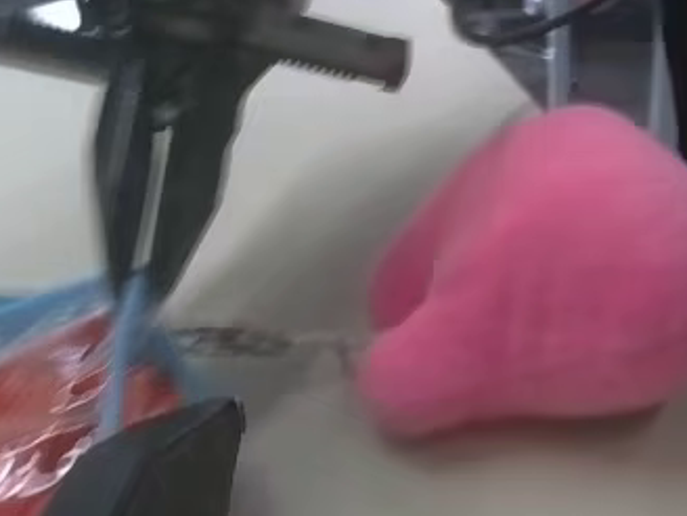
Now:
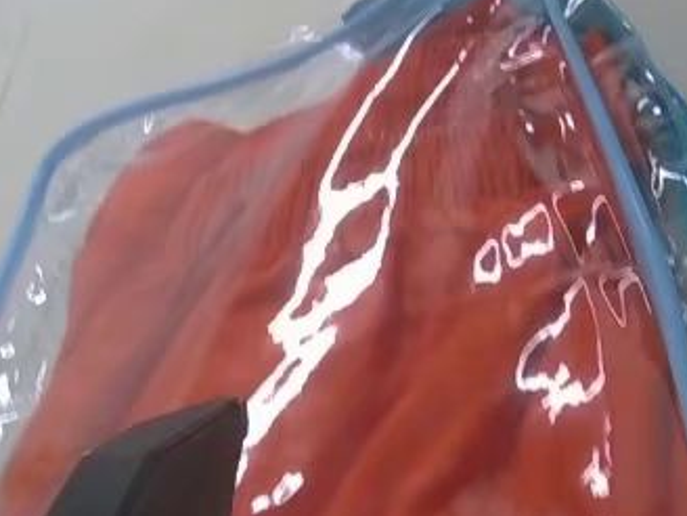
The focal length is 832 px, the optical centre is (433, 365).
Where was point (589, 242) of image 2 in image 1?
out of view
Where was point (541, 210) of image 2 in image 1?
hidden
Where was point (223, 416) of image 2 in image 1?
on the gripper
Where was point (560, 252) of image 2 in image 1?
out of view
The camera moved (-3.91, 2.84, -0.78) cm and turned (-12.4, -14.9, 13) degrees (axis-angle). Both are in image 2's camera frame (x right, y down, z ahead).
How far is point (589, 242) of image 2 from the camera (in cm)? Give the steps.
In image 1: out of view, so can't triangulate
Depth ≈ 15.8 cm
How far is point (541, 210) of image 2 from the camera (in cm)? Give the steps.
In image 1: hidden, so can't triangulate
Depth ≈ 16.8 cm
